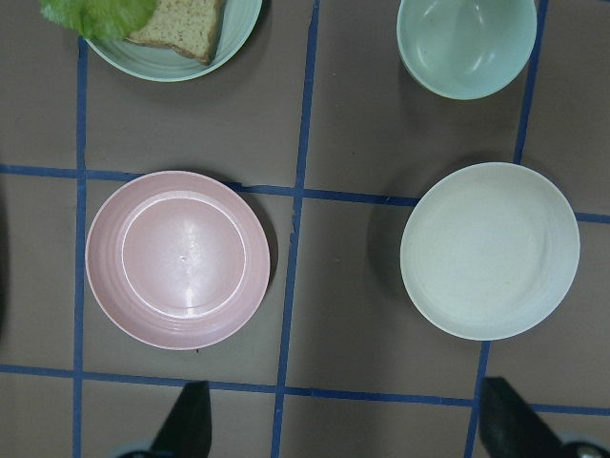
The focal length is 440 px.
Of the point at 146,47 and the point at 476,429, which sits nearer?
the point at 146,47

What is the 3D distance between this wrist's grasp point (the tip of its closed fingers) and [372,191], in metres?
0.36

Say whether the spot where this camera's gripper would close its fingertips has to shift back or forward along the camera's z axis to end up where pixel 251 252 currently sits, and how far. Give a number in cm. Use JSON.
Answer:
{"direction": "forward", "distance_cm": 34.9}

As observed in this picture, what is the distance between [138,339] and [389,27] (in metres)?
0.45

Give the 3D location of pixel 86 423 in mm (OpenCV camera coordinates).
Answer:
(-275, 240, 542)

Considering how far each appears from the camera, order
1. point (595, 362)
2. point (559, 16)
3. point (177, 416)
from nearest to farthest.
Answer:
point (177, 416), point (559, 16), point (595, 362)

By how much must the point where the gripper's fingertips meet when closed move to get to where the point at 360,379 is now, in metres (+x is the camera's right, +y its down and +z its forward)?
(0.051, 0.126, 0.379)

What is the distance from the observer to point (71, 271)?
0.51 m

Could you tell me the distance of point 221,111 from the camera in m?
0.49

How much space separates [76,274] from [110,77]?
22.7 cm

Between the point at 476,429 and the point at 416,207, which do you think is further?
the point at 476,429

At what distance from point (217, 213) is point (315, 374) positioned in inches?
8.98

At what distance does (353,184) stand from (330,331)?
0.18m

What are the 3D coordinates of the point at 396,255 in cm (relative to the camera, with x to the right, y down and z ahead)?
(10.1, 3.1, 51.5)

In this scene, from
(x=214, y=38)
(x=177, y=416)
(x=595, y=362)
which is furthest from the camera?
(x=595, y=362)

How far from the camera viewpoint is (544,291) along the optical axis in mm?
507

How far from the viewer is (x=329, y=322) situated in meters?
0.53

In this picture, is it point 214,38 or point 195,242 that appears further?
point 195,242

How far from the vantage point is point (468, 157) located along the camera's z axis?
0.50 meters

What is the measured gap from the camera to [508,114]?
49.3cm

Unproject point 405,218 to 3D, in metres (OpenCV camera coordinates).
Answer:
(0.111, -0.011, 0.509)

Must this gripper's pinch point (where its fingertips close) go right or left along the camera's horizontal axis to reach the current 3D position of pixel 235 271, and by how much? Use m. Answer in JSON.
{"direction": "left", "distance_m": 0.098}

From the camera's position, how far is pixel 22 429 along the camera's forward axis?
1.778ft

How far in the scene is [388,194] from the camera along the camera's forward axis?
0.50 meters

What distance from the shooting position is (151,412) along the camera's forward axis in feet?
1.78

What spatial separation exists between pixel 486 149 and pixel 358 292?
0.718 feet

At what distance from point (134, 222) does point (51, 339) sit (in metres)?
0.18
